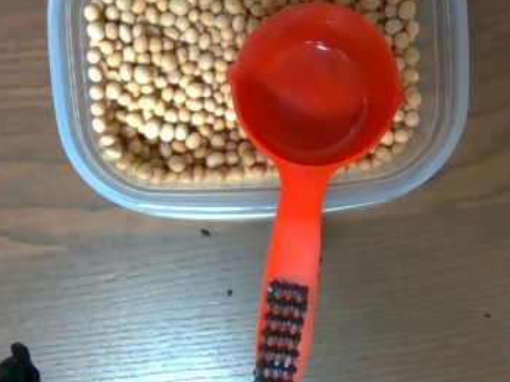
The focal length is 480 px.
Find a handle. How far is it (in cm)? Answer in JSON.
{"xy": [291, 268], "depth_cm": 18.5}
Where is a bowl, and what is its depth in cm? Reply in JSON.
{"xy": [360, 188], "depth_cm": 19.7}
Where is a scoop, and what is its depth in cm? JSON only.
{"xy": [318, 96], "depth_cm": 19.3}
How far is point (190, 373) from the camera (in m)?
0.27
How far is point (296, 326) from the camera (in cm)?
18.6
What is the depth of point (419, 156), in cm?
19.2
